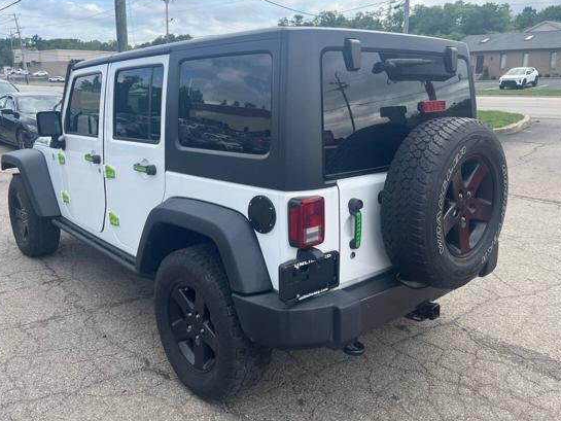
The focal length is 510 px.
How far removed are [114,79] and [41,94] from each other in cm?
1007

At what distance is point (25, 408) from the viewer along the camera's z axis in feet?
9.23

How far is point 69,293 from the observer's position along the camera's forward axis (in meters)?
4.32

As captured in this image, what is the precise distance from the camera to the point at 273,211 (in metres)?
2.34

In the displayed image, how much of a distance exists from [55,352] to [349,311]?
84.3 inches

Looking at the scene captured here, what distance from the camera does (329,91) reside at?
7.86 feet

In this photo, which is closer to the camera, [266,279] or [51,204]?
[266,279]

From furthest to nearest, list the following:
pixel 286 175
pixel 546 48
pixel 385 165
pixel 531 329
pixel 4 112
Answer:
pixel 546 48 > pixel 4 112 > pixel 531 329 > pixel 385 165 > pixel 286 175

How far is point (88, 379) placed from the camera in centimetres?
308

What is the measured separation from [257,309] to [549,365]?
6.75ft

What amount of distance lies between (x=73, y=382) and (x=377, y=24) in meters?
54.5

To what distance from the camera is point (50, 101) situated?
11874 mm

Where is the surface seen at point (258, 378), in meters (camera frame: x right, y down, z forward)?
(-0.12, 0.90, 2.76)

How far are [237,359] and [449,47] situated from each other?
2.16 meters

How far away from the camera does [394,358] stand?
11.0 ft

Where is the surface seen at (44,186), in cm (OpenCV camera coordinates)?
(-218, -22, 465)

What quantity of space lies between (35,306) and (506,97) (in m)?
28.2

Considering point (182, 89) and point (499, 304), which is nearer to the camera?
point (182, 89)

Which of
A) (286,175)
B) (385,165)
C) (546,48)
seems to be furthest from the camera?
(546,48)

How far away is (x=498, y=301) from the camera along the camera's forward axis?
13.6 feet

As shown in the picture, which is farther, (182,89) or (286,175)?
(182,89)

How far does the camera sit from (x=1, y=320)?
382cm

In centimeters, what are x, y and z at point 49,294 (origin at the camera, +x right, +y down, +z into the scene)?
(-196, 72, 429)
